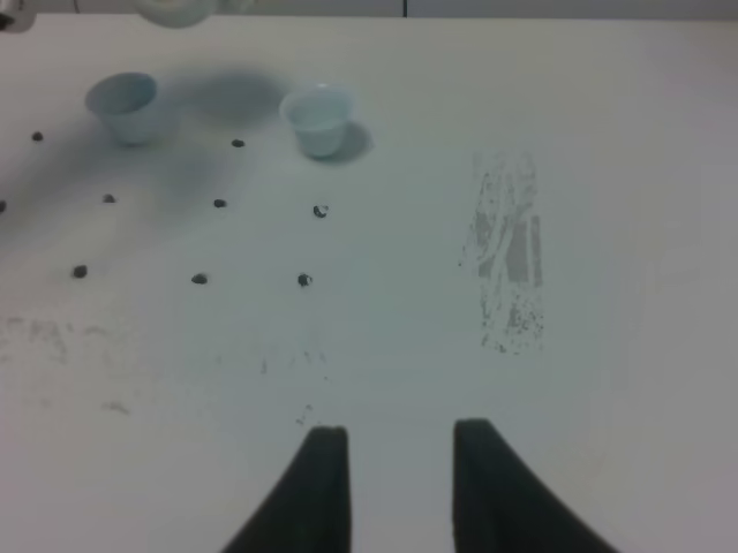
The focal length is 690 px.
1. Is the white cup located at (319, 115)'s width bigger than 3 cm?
Yes
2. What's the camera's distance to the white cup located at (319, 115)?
55.6 cm
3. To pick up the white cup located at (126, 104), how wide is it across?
4.7 cm
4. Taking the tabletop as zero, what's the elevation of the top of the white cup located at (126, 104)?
4.6 cm
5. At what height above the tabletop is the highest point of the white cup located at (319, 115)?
4.3 cm
